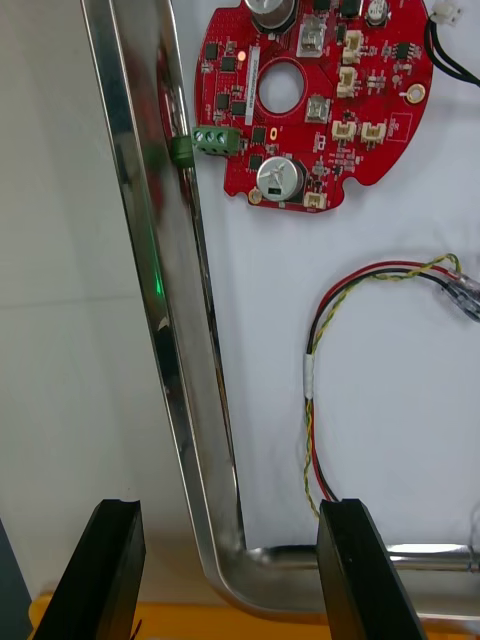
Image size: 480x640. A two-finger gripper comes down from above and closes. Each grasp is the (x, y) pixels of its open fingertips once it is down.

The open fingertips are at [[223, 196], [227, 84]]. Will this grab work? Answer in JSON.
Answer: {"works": true}

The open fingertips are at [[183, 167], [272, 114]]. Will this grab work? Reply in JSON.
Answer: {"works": false, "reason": "blocked"}

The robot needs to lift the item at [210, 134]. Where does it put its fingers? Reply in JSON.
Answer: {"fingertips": [[210, 94], [232, 187]]}

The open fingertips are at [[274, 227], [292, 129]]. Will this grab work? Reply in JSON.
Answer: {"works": true}

